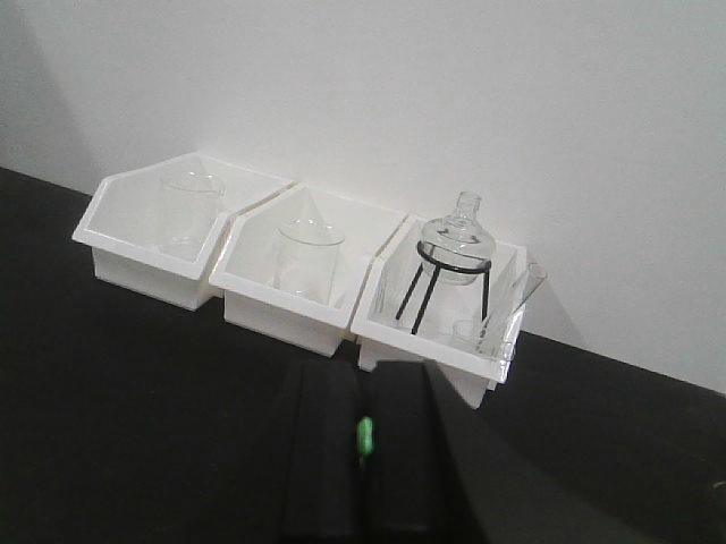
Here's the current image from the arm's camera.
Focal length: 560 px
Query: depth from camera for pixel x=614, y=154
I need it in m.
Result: 0.64 meters
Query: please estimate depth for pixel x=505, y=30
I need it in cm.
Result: 63 centimeters
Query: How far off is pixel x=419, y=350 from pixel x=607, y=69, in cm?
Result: 38 centimeters
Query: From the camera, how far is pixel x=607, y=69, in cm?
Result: 62 centimeters
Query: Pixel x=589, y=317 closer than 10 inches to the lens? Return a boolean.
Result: false
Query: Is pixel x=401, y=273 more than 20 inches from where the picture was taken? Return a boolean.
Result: true
